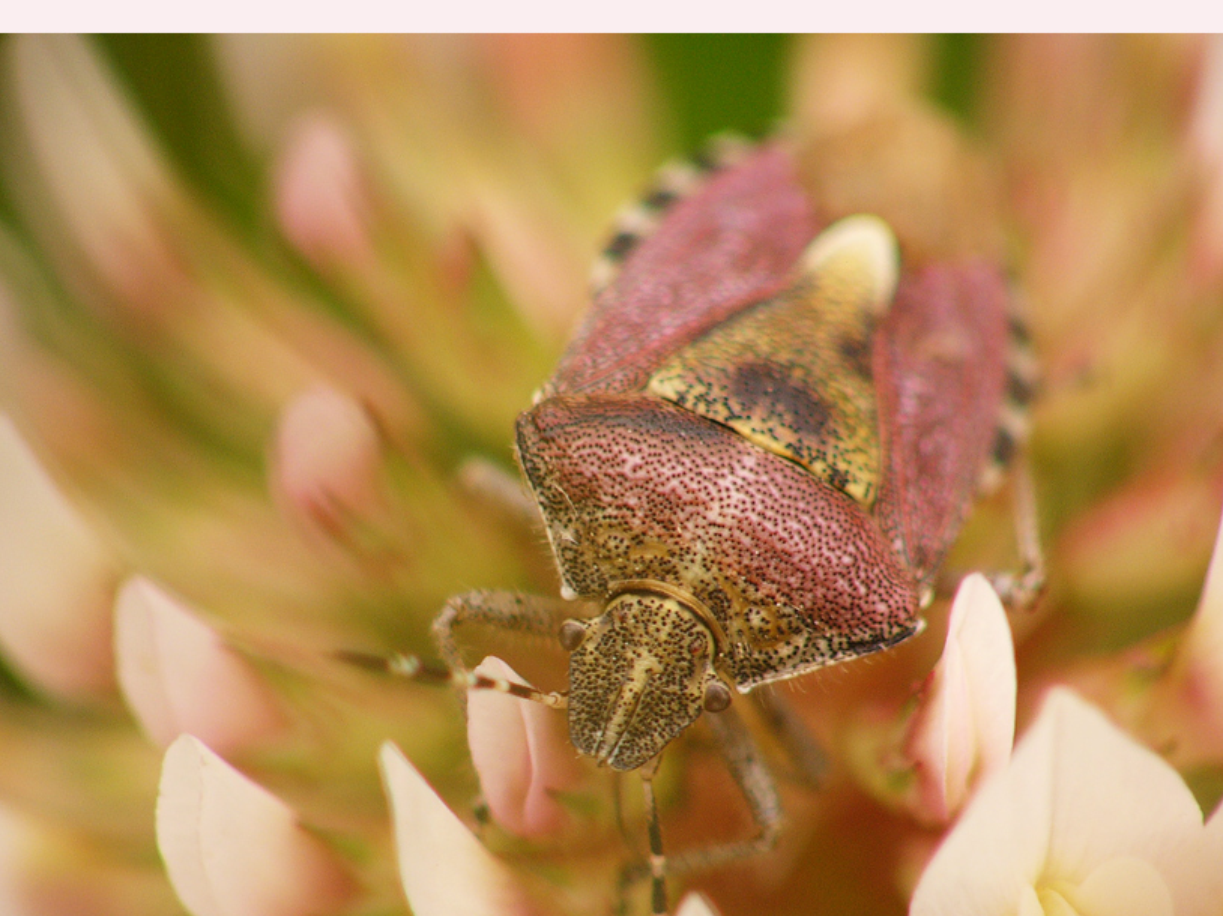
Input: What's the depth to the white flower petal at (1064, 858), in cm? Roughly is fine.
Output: 2 centimeters
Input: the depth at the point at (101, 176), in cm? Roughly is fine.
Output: 3 centimeters
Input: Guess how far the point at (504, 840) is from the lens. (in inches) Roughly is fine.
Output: 1 inch
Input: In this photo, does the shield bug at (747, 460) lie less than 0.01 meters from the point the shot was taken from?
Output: no
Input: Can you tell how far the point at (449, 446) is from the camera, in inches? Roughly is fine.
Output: 1 inch
